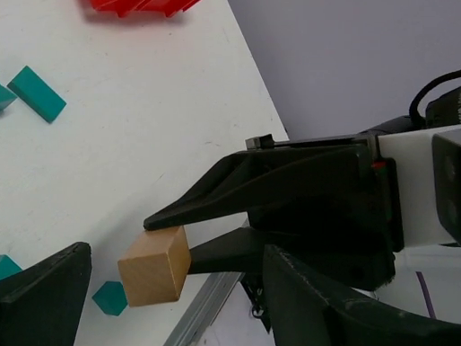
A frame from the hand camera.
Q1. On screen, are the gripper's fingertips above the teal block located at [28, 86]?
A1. No.

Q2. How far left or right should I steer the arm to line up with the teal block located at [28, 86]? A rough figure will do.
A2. Around 146 mm left.

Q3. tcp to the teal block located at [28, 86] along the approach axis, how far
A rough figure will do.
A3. Approx. 216 mm.

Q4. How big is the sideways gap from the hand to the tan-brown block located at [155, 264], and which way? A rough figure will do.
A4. From here, 9 mm left.

